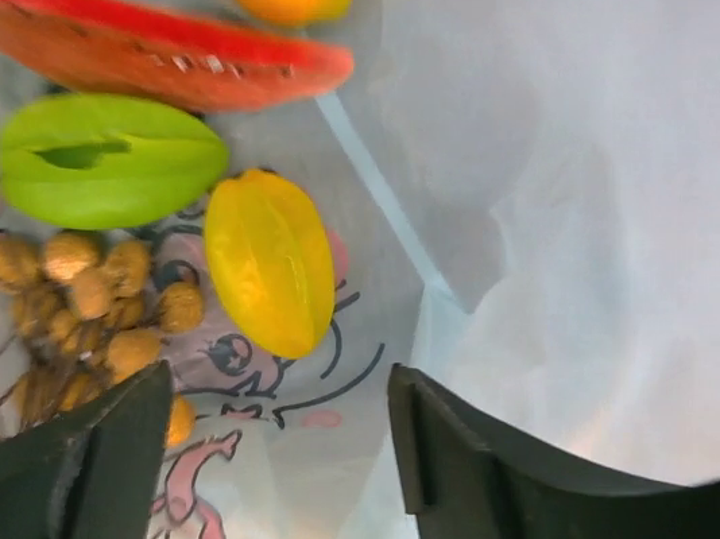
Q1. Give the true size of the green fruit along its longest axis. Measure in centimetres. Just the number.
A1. 10

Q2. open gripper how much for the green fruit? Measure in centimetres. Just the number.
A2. 6

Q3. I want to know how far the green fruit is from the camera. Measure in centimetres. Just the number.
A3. 23

